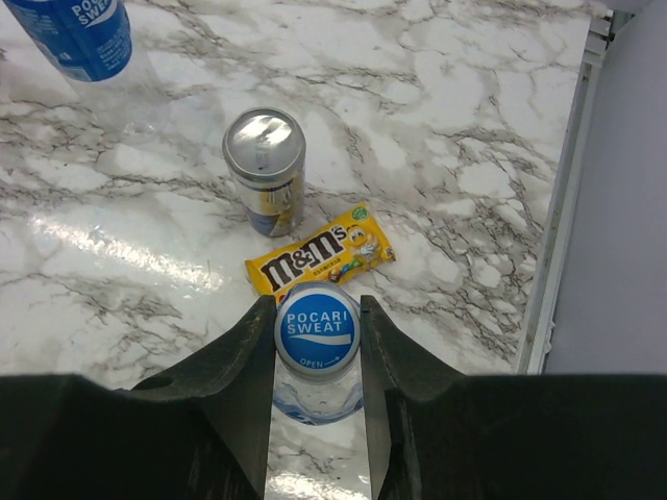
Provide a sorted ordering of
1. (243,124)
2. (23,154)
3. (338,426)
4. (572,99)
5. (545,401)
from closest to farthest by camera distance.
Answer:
(545,401) < (243,124) < (338,426) < (23,154) < (572,99)

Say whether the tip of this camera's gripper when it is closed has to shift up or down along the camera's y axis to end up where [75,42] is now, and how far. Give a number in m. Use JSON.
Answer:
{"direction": "up", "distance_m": 0.153}

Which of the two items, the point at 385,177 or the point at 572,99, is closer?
the point at 385,177

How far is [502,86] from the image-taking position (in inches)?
17.35

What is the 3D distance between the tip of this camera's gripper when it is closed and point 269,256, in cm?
21.6

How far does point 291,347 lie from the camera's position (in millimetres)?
131

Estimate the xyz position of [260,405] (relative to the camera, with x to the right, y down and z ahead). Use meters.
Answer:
(-0.021, 0.043, 0.113)

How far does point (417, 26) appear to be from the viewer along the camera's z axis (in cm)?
44.8

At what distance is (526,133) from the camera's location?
1.410 feet

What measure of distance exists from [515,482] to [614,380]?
0.039 feet

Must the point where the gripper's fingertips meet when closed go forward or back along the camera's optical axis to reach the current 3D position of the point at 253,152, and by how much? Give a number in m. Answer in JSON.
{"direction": "forward", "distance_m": 0.098}

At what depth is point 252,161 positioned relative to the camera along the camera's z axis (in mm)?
247

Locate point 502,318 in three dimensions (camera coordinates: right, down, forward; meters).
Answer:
(0.155, 0.062, 0.380)

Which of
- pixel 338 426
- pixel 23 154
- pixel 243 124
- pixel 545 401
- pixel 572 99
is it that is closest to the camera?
pixel 545 401

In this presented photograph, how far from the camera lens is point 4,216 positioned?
358 millimetres

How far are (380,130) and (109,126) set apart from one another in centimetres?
25.8

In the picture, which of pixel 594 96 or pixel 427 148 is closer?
pixel 427 148

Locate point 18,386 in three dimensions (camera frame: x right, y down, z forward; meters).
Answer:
(-0.027, 0.011, 0.034)

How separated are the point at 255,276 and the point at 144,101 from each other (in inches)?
7.05

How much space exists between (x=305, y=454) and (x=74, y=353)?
210 mm

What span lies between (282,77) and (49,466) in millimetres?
429

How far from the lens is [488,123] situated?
0.43 metres

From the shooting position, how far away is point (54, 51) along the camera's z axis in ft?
0.86

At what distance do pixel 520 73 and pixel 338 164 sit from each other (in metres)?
0.23

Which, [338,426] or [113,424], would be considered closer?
[113,424]

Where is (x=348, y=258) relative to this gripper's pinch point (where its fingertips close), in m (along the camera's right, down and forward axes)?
(0.017, -0.014, 0.204)

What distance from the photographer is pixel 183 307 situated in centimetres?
35.5
